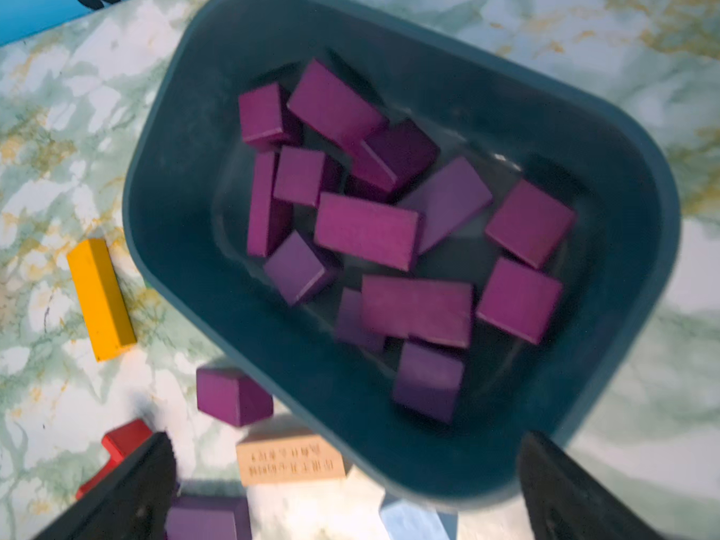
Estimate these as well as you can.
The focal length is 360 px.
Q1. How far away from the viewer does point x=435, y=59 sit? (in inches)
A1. 6.0 inches.

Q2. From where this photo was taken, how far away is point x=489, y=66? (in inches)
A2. 5.5 inches.

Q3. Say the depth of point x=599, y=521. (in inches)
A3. 2.8 inches.

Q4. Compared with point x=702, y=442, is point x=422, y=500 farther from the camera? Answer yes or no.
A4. No.

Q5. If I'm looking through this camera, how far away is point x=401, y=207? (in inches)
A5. 7.7 inches.

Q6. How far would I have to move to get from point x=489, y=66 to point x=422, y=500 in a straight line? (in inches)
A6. 6.4 inches.

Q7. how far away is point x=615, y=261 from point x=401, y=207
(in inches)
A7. 3.8 inches.

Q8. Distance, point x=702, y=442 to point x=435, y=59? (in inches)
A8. 8.1 inches.

